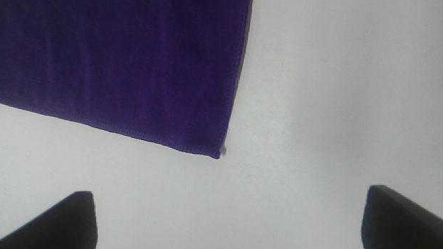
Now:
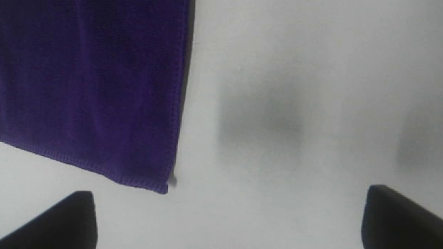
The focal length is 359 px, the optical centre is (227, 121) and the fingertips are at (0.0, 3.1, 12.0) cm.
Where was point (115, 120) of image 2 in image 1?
[182, 104]
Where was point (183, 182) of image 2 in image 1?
[232, 151]
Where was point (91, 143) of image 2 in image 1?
[159, 121]
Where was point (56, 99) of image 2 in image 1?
[134, 88]
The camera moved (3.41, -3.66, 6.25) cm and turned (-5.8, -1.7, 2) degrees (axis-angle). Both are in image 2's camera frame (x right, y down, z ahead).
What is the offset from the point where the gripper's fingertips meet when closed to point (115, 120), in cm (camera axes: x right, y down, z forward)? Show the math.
In image 1: (182, 104)
Lens distortion: small
Without the rotation = (182, 104) rotated by (5.8, 1.7, -2) degrees = (191, 69)
Parallax in x = 191 - 115 = 76 px
Pixels from centre = 191 - 227 = -36 px
Depth = (focal length * move right - pixels from centre * move ahead) / parallax = (359 * 3.41 - (-36) * 6.25) / 76 = (1224.19 - (-225)) / 76 = 1449.19 / 76 = 19.1 cm
Right of the camera = (x - centre x) * depth / focal length = (115 - 227) * 19.1 / 359 = -6.0 cm
Down from the camera = (y - centre y) * depth / focal length = (120 - 121) * 19.1 / 359 = -0.1 cm
Offset = (right, down, depth) - fingertips = (-6.0, -0.1, 19.1) - (0.0, 3.1, 12.0) = (-6.0, -3.2, 7.1) cm
Would the fingertips close on that exact spot? no
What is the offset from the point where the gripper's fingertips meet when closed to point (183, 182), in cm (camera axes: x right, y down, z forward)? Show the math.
In image 1: (232, 151)
Lens distortion: small
Without the rotation = (232, 151) rotated by (5.8, 1.7, -2) degrees = (243, 114)
Parallax in y = 114 - 182 = -68 px
Pixels from centre = 114 - 121 = -7 px
Depth = (focal length * move down - pixels from centre * move ahead) / parallax = (359 * (-3.66) - (-7) * 6.25) / (-68) = (-1313.94 - (-43.75)) / (-68) = -1270.19 / (-68) = 18.7 cm
Right of the camera = (x - centre x) * depth / focal length = (183 - 227) * 18.7 / 359 = -2.3 cm
Down from the camera = (y - centre y) * depth / focal length = (182 - 121) * 18.7 / 359 = 3.2 cm
Offset = (right, down, depth) - fingertips = (-2.3, 3.2, 18.7) - (0.0, 3.1, 12.0) = (-2.3, 0.1, 6.7) cm
Would the fingertips close on that exact spot? no
